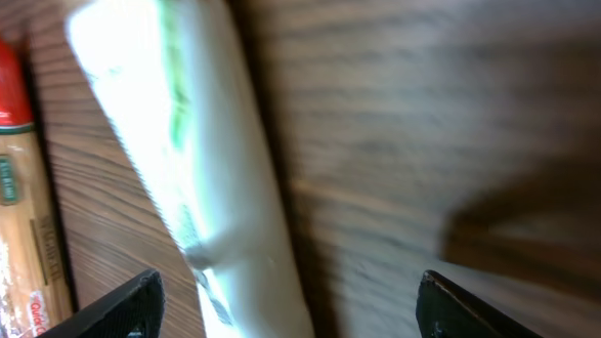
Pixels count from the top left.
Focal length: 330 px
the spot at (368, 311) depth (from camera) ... 0.126 meters
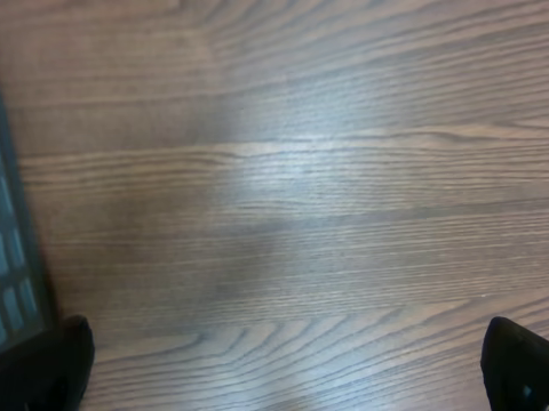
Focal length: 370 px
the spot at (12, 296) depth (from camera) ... 0.239 meters
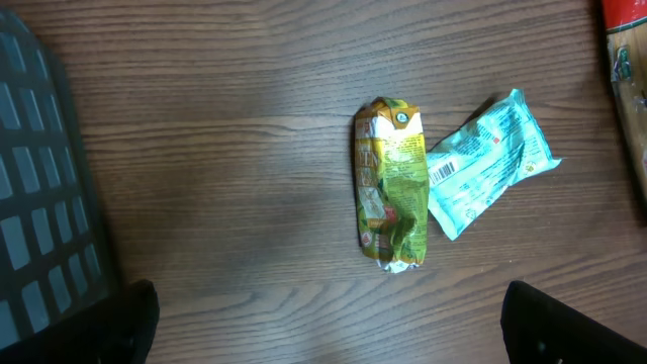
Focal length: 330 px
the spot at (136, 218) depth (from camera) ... 0.287 meters
